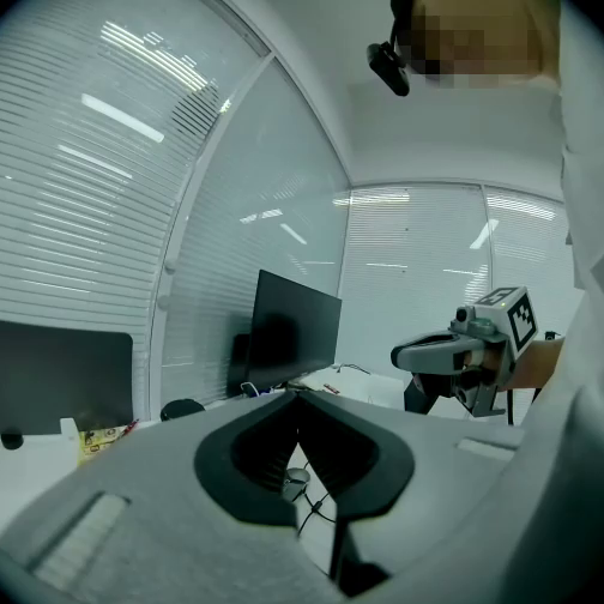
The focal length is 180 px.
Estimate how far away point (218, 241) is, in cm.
54.3
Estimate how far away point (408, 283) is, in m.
1.263
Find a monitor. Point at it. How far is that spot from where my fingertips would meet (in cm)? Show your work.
Where the fingertips would meet: at (309, 387), depth ≈ 11.0 cm
Monitor: at (295, 320), depth ≈ 66.8 cm
Ahead = object depth − fingertip depth = 66.8 − 11.0 = 55.8 cm
Right of the fingertips ≈ -1.4 cm
Down from the fingertips ≈ 0.8 cm
Distance = √(ahead² + right² + down²) = √(55.8² + (-1.4)² + 0.8²) = 55.8 cm
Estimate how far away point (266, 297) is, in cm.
54.3
